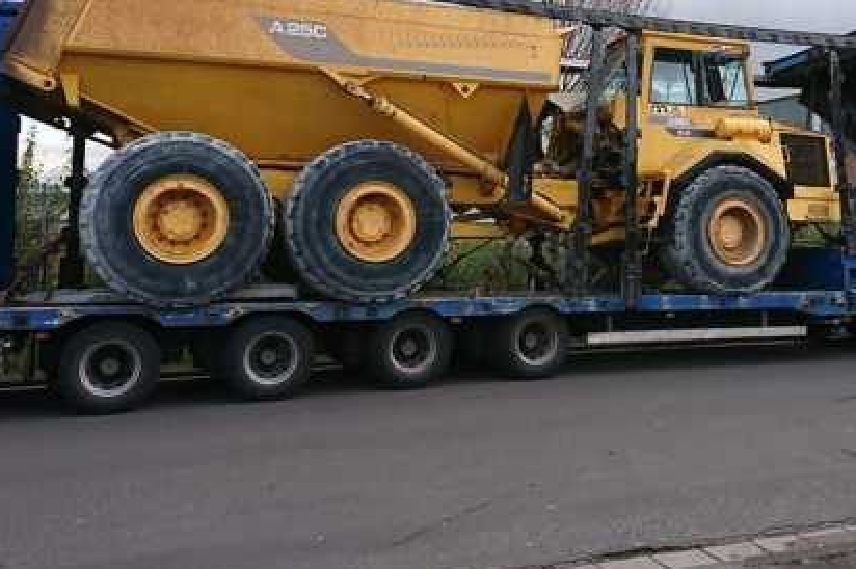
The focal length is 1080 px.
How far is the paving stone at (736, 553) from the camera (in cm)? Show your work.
Edge pixels: (710, 557), (762, 547)
Real span ≈ 24.4 cm
Span in the image = sqrt((762 - 710)^2 + (557 - 547)^2) = 53 px
Distance from the camera = focal length * real span / span in the image = 1080 * 24.4 / 53 = 497.2 cm
